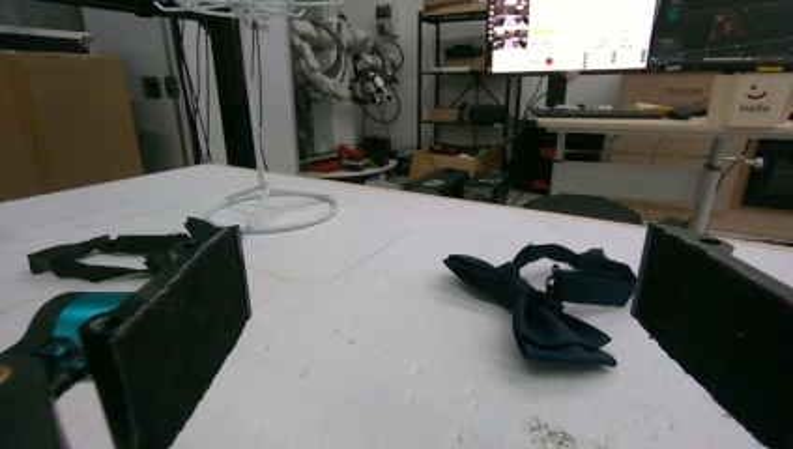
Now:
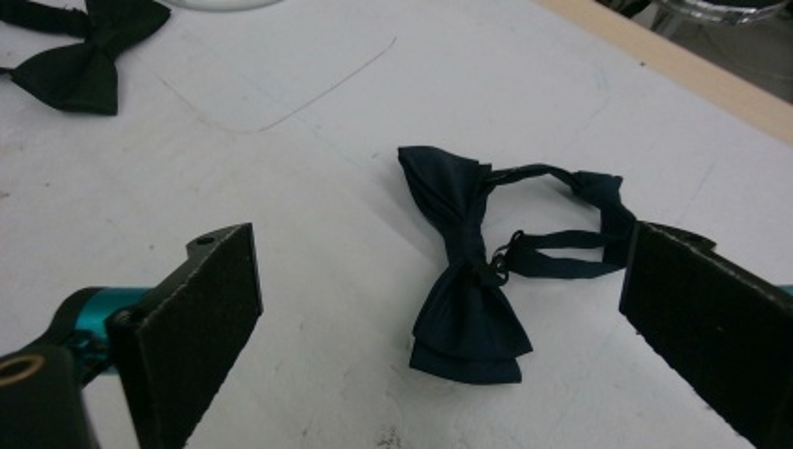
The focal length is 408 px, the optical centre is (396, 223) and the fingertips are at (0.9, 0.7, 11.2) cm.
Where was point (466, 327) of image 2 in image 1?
[553, 328]
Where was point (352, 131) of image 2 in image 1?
[401, 269]
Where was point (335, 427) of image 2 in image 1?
[485, 427]
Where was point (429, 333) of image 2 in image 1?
[528, 334]
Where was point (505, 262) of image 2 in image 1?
[556, 292]
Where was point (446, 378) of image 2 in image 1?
[558, 372]
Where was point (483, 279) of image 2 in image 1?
[547, 298]
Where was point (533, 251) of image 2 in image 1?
[572, 281]
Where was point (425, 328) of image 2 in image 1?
[523, 334]
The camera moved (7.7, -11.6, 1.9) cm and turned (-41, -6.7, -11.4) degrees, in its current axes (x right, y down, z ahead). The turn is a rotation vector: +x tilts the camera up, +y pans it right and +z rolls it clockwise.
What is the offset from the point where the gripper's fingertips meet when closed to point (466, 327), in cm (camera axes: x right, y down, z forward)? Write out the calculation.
Match in image 1: (553, 328)
Lens distortion: small
With the camera's turn undone = (553, 328) rotated by (41, 6.7, 11.4) degrees = (627, 59)
Disparity in y = 59 - 327 = -268 px
Pixels from centre = 59 - 223 = -164 px
Depth = (focal length × move down - pixels from centre × move ahead) / disparity = (408 × (-11.6) - (-164) × 1.9) / (-268) = (-4732.8 - (-311.6)) / (-268) = -4421.2 / (-268) = 16.5 cm
Right of the camera = (x - centre x) × depth / focal length = (466 - 396) × 16.5 / 408 = 2.8 cm
Down from the camera = (y - centre y) × depth / focal length = (327 - 223) × 16.5 / 408 = 4.2 cm
From the fingertips = (right, down, depth) - fingertips = (2.8, 4.2, 16.5) - (0.9, 0.7, 11.2) = (1.9, 3.5, 5.3) cm
Would the fingertips close on that exact spot? no
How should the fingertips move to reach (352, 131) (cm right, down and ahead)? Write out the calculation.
Match in image 1: (401, 269)
Lens distortion: small
With the camera's turn undone = (401, 269) rotated by (41, 6.7, 11.4) degrees = (480, -51)
Disparity in y = -51 - 131 = -182 px
Pixels from centre = -51 - 223 = -274 px
Depth = (focal length × move down - pixels from centre × move ahead) / disparity = (408 × (-11.6) - (-274) × 1.9) / (-182) = (-4732.8 - (-520.6)) / (-182) = -4212.2 / (-182) = 23.1 cm
Right of the camera = (x - centre x) × depth / focal length = (352 - 396) × 23.1 / 408 = -2.5 cm
Down from the camera = (y - centre y) × depth / focal length = (131 - 223) × 23.1 / 408 = -5.2 cm
From the fingertips = (right, down, depth) - fingertips = (-2.5, -5.2, 23.1) - (0.9, 0.7, 11.2) = (-3.4, -5.9, 11.9) cm
Would the fingertips close on that exact spot? no
